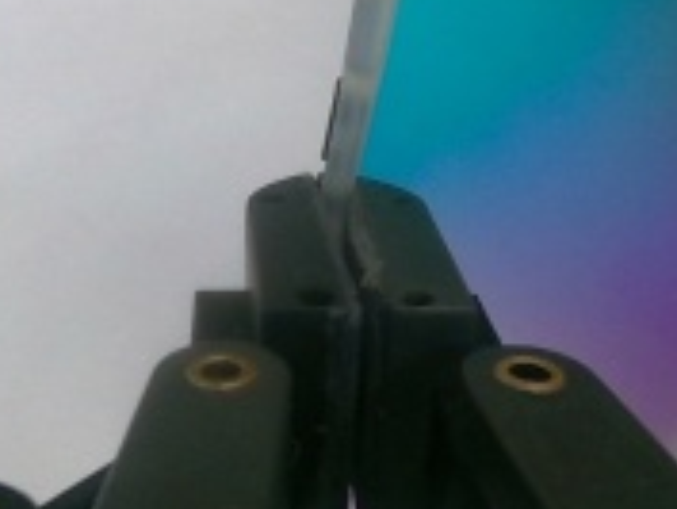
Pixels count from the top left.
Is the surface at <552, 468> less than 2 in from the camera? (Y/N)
N
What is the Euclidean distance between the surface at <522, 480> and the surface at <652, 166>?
They're about 2.8 in apart.
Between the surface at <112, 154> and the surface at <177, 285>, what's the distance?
Around 2.4 in.
